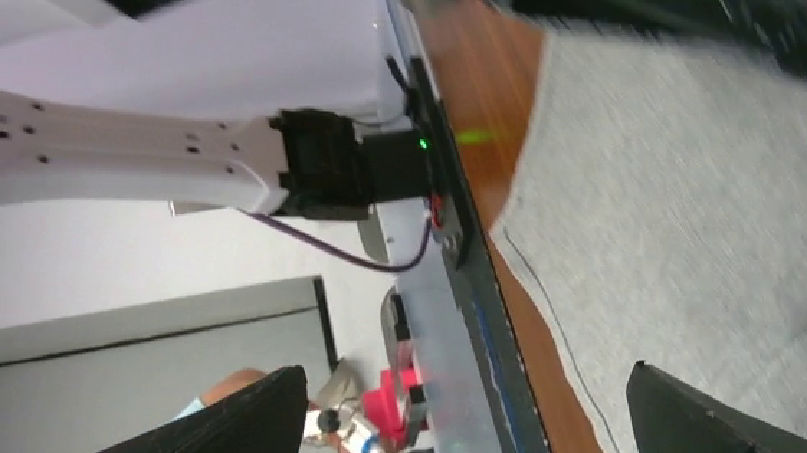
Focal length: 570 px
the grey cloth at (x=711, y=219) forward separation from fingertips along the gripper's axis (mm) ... 53
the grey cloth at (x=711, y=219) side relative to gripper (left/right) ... right
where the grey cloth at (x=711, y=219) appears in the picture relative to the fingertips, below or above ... above
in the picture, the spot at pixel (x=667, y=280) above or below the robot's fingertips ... above
